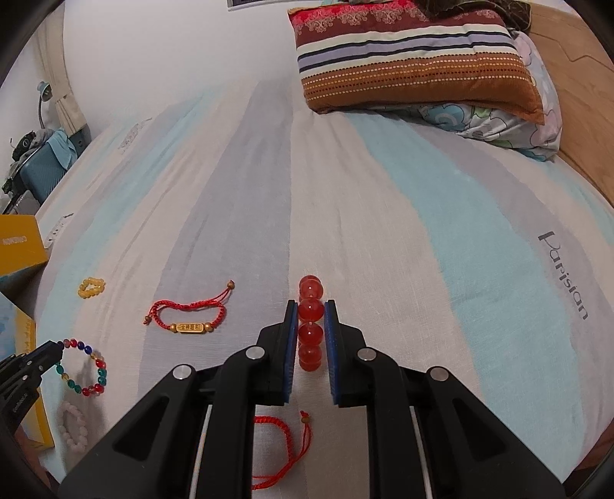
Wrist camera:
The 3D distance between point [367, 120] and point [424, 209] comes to 14.3 inches.
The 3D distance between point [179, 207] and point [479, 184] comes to 18.9 inches.
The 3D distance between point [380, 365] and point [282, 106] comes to 28.7 inches.
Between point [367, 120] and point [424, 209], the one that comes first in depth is point [424, 209].
